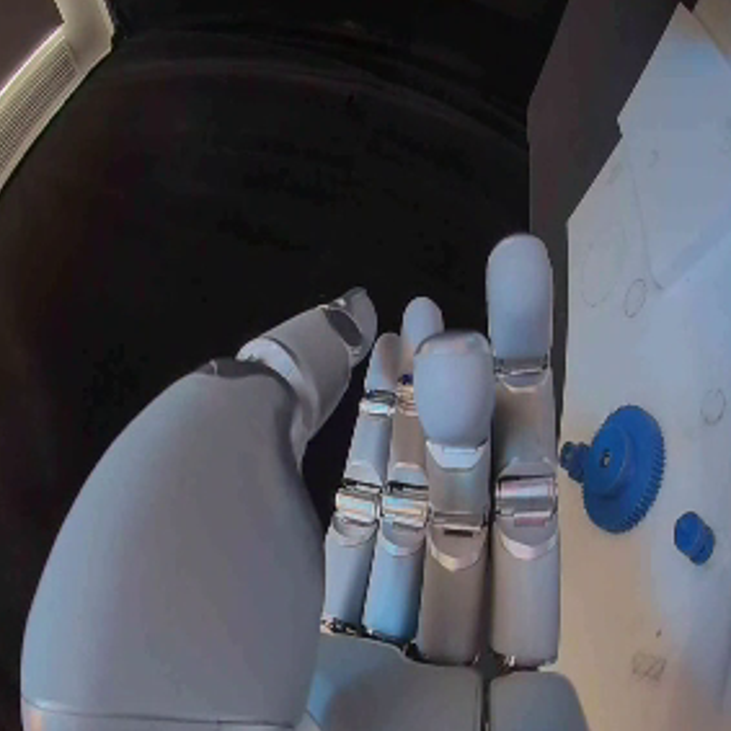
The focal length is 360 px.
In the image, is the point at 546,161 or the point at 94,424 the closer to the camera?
the point at 546,161

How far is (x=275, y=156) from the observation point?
0.850m

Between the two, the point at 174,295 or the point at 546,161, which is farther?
the point at 174,295

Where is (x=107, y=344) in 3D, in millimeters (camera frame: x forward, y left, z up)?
(645, 575, 55)

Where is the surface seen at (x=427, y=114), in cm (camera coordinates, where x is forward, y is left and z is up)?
(94.2, -19.9, 58.3)

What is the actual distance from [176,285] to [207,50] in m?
0.950

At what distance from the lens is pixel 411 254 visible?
75.9 centimetres

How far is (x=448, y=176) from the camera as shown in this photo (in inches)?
33.59

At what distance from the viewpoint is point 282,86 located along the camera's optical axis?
0.971 m

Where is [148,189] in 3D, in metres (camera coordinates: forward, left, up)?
(0.812, 0.580, 0.418)

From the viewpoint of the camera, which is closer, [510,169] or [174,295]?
[174,295]

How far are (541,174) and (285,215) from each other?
1.781 feet

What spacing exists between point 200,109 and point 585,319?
114.6 cm

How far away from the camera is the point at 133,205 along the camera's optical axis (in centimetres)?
79.2

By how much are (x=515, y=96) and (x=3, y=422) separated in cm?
170.5

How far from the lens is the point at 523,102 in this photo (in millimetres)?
1028

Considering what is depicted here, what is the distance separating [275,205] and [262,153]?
173mm

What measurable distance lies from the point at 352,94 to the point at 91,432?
101.4 centimetres

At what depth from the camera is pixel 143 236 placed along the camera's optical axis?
75.2 centimetres

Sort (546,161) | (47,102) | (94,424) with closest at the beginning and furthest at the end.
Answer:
1. (546,161)
2. (94,424)
3. (47,102)

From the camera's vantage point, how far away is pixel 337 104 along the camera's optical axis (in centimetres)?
93.7

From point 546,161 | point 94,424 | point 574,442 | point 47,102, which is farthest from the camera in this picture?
point 47,102

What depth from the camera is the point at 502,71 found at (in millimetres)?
1086
